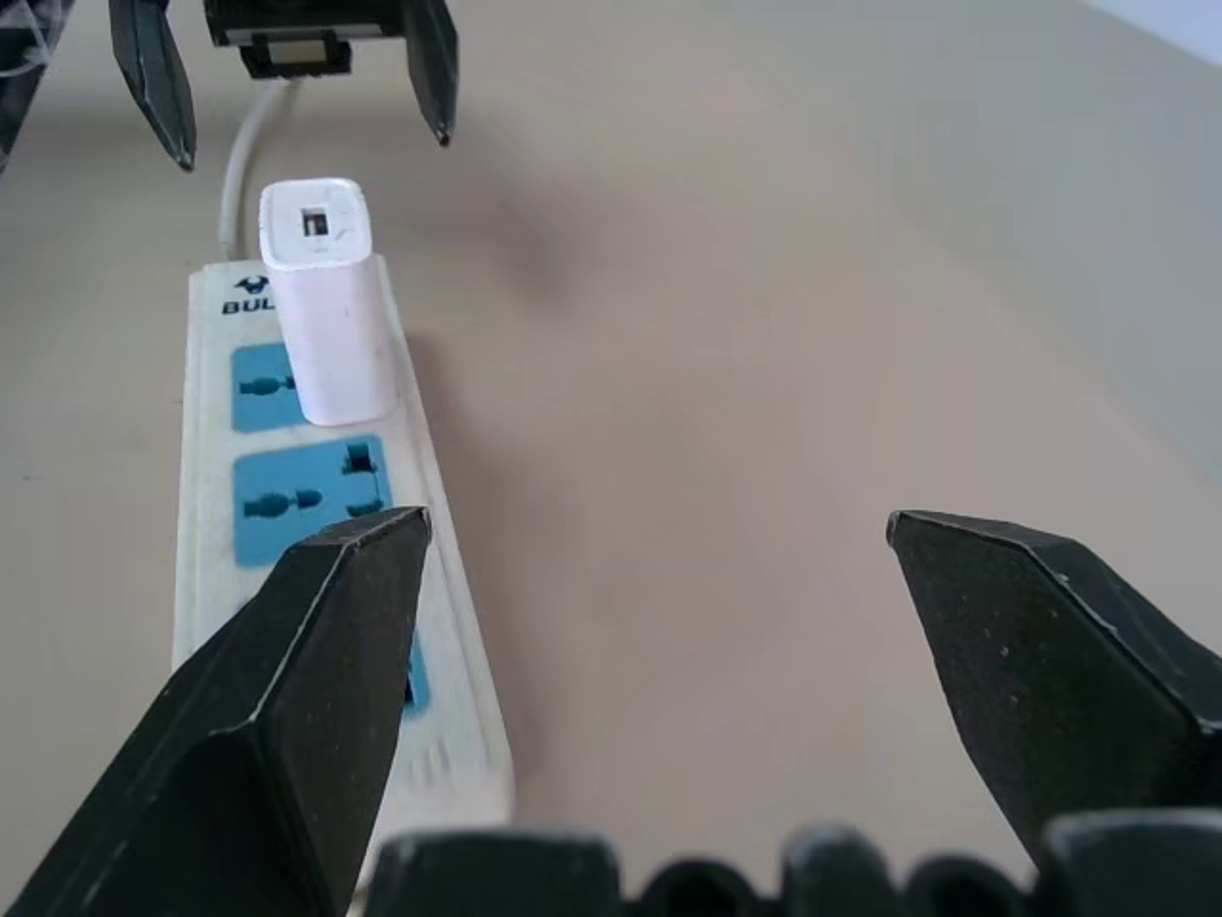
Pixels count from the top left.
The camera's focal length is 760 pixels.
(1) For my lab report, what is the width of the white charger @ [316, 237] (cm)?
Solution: 2.4
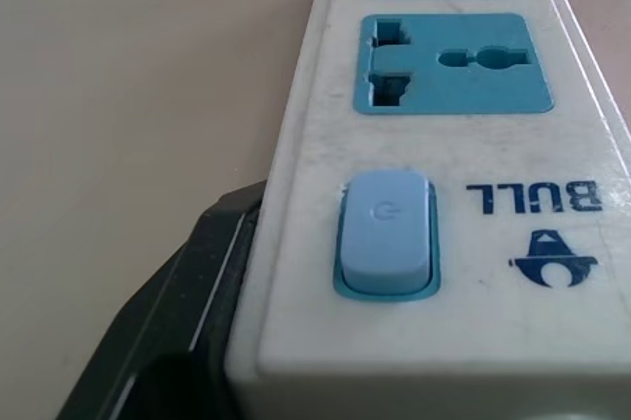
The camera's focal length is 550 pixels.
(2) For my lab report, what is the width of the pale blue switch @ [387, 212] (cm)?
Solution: 1.0
